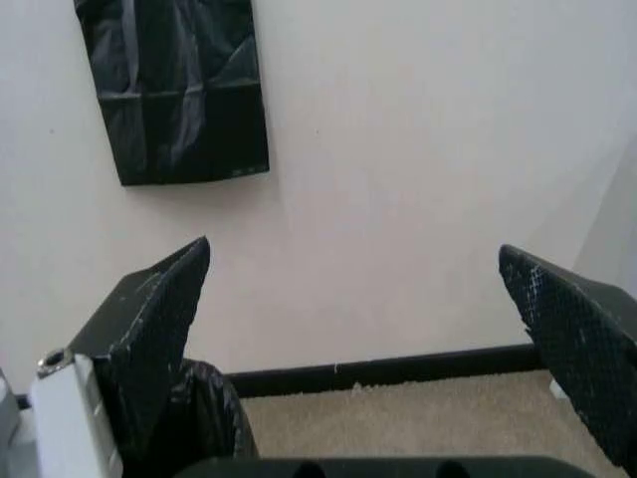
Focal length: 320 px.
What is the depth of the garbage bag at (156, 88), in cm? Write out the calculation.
Actual size ≈ 29.4 cm
Opposite edges: (98, 95), (259, 76)
Apparent size = √((259 − 98)² + (95 − 76)²) = 162 px
Depth = focal length × actual size / apparent size = 320 × 29.4 / 162 = 58.1 cm
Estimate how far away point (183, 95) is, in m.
0.545
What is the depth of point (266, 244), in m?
0.663
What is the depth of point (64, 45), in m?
0.562
